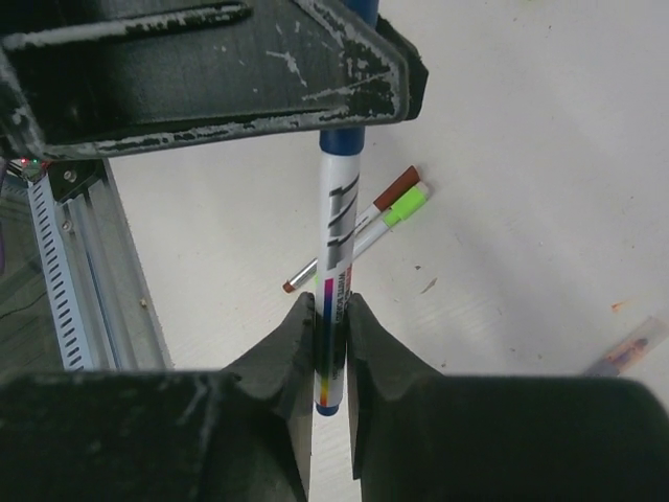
Give the depth of the spot at pixel (x=148, y=89) relative to the camera.
(1) 6.2 in
(2) 3.5 in
(3) 10.9 in
-> (2) 3.5 in
Is the gap between the camera and the spot at pixel (x=434, y=272) smaller than 7 in?
(1) No
(2) Yes
-> (1) No
How far does the spot at pixel (x=447, y=304) lie from the point of view of this shot?
(1) 22.7 in
(2) 5.9 in
(3) 3.0 in
(4) 11.5 in
-> (4) 11.5 in
distance from the spot at pixel (x=148, y=89) to the spot at pixel (x=496, y=303)?
(1) 6.8 in
(2) 22.0 in
(3) 14.9 in
(4) 10.1 in
-> (4) 10.1 in
The spot at pixel (x=513, y=155) further away than the spot at pixel (x=315, y=174)?
(1) No
(2) Yes
-> (1) No
how far past the spot at pixel (x=271, y=460) is the spot at pixel (x=496, y=303), depth-wise
(1) 17.0 in
(2) 4.5 in
(3) 8.7 in
(4) 33.2 in
-> (3) 8.7 in
